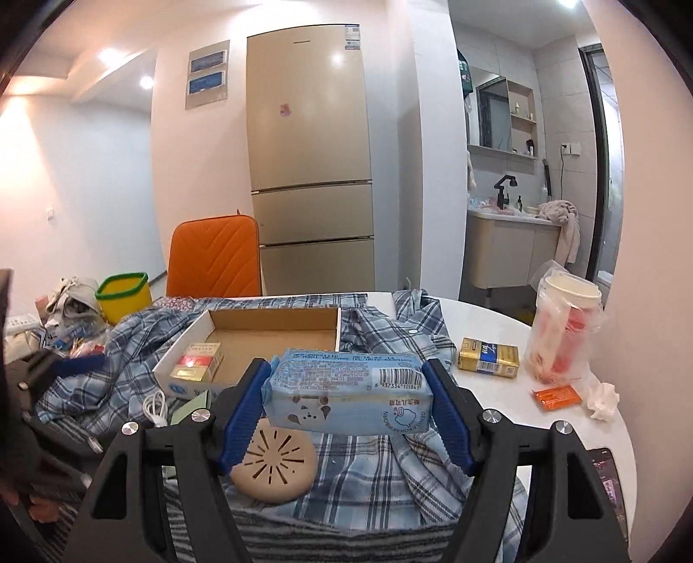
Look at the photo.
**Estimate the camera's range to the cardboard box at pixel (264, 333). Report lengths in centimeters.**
I'd say 43.0 cm.

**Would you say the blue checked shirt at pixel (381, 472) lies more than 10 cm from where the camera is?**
yes

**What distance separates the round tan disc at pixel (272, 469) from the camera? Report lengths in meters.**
The camera is 0.183 m from the round tan disc at pixel (272, 469).

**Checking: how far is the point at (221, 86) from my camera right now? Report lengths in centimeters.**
Roughly 118.5 cm.

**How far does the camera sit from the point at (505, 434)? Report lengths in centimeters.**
Roughly 6.0 cm.

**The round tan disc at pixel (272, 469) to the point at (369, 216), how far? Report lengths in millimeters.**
Roughly 1058 mm in a straight line.

